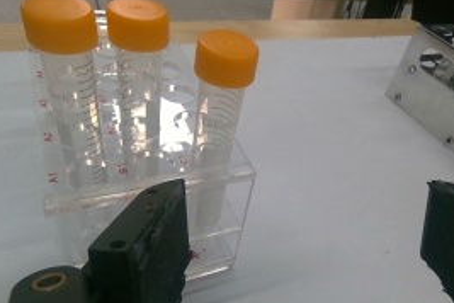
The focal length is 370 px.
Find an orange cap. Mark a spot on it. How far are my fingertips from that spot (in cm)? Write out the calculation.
Where the fingertips would meet: pixel (301, 205), depth ≈ 11.2 cm
Orange cap: pixel (227, 51), depth ≈ 11.8 cm
Forward = object depth - fingertip depth = 11.8 - 11.2 = 0.6 cm
Right of the fingertips ≈ -2.3 cm
Down from the fingertips ≈ -4.9 cm
Distance = √(forward² + right² + down²) = √(0.6² + (-2.3)² + (-4.9)²) = 5.4 cm
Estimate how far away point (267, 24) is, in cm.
50.5
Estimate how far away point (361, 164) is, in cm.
29.4
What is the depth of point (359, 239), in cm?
23.9
